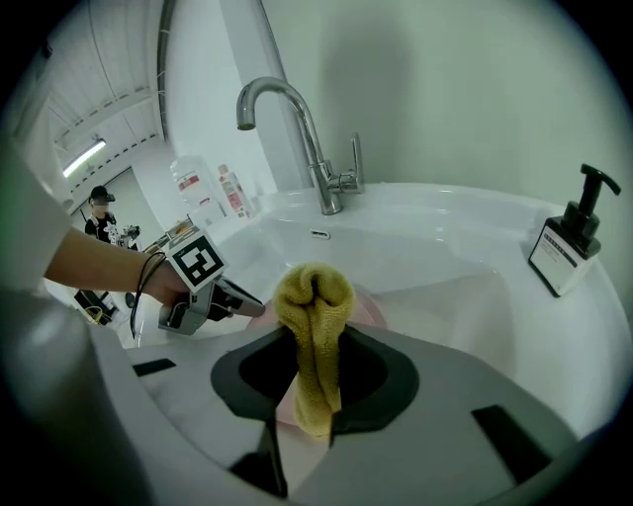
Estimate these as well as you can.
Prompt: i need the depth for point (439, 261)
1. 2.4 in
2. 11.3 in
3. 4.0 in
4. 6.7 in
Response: 4.

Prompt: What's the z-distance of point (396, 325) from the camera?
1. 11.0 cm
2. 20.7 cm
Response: 2.

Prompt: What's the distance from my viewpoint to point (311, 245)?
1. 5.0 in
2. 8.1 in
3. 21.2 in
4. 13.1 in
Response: 4.

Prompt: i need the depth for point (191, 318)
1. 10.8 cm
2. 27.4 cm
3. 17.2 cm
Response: 3.

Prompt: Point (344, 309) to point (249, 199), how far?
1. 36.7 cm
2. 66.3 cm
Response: 2.

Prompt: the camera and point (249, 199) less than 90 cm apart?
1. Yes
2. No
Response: 1.

